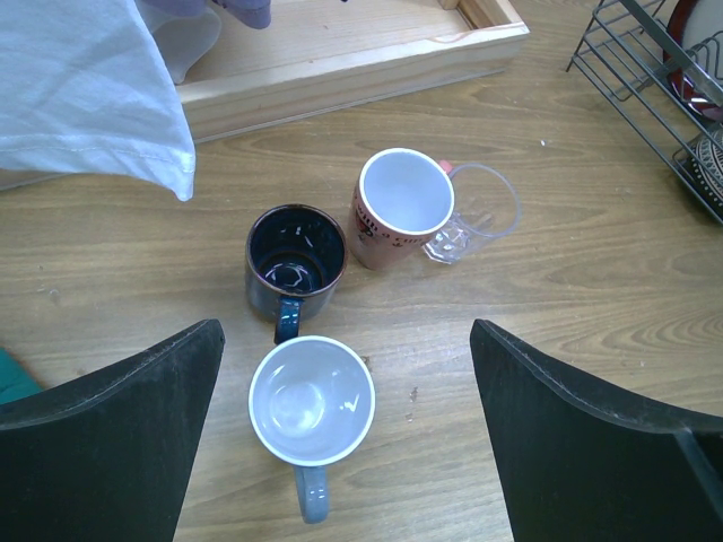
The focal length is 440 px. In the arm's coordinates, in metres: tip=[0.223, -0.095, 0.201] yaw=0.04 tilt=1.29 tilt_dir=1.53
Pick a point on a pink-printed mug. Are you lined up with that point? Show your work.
Pink-printed mug: pixel (402, 202)
Going straight down, the gripper lands at: (292, 402)
Error right in the image ≈ 0.073 m
Error up in the image ≈ 0.150 m
Image right, in the arm's axes = (cos(yaw), sin(yaw)) = (cos(0.04), sin(0.04)) = (0.999, 0.040)
Image up, in the arm's axes = (-sin(yaw), cos(yaw)) = (-0.040, 0.999)
Move = error right · image right + error up · image up = 0.073 · (0.999, 0.040) + 0.150 · (-0.040, 0.999) = (0.067, 0.153) m
Target = tip + move = (0.223, -0.095) + (0.067, 0.153) = (0.290, 0.058) m
Distance to move = √(0.067² + 0.153²) = 0.167 m
Lined up (within 0.02 m)? 0.167 ≥ 0.02, so no
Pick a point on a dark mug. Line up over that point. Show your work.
Dark mug: pixel (295, 243)
Going straight down, the gripper lands at: (292, 402)
Error right in the image ≈ -0.008 m
Error up in the image ≈ 0.109 m
Image right, in the arm's axes = (cos(yaw), sin(yaw)) = (cos(0.04), sin(0.04)) = (0.999, 0.040)
Image up, in the arm's axes = (-sin(yaw), cos(yaw)) = (-0.040, 0.999)
Move = error right · image right + error up · image up = -0.008 · (0.999, 0.040) + 0.109 · (-0.040, 0.999) = (-0.012, 0.109) m
Target = tip + move = (0.223, -0.095) + (-0.012, 0.109) = (0.211, 0.014) m
Distance to move = √((-0.012)² + 0.109²) = 0.110 m
Lined up already (within 0.02 m)? 0.110 ≥ 0.02, so no
